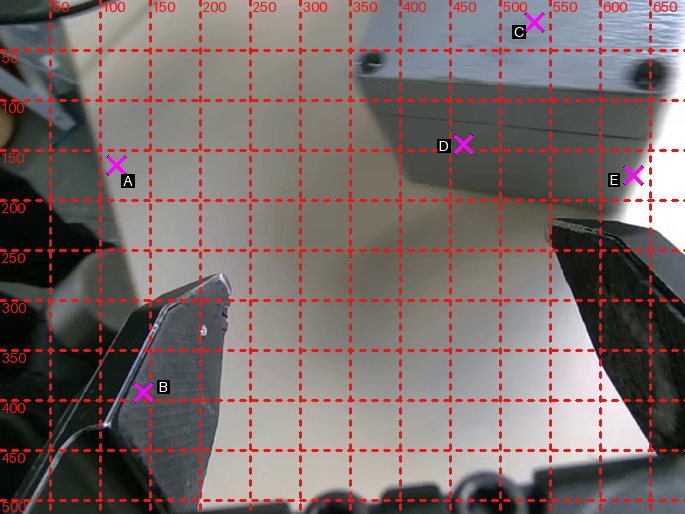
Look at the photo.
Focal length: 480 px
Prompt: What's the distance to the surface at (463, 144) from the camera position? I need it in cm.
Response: Approximately 13.0 cm.

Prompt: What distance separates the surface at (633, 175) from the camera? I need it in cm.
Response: Somewhere near 11.8 cm.

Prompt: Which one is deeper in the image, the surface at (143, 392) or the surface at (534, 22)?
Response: The surface at (534, 22) is further.

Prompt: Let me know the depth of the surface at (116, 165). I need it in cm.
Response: The surface at (116, 165) sits about 21.1 cm away.

